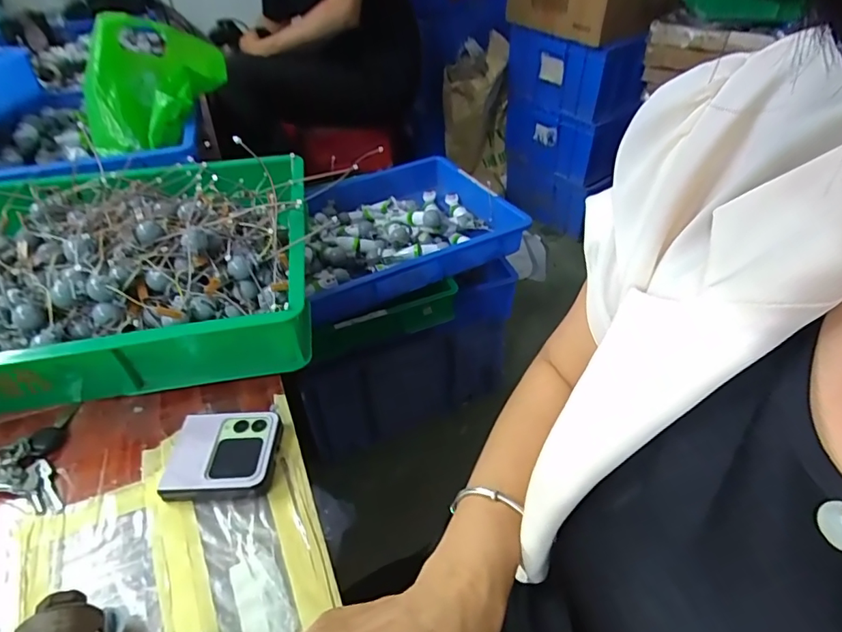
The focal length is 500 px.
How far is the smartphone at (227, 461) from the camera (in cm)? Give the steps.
Edges: (158, 494), (278, 416)
True size across the line of sight ≈ 12.3 cm
Apparent size = sqrt((278 - 158)^2 + (494 - 416)^2) = 143 px
Distance from the camera = focal length * true size / apparent size = 500 * 12.3 / 143 = 43.0 cm
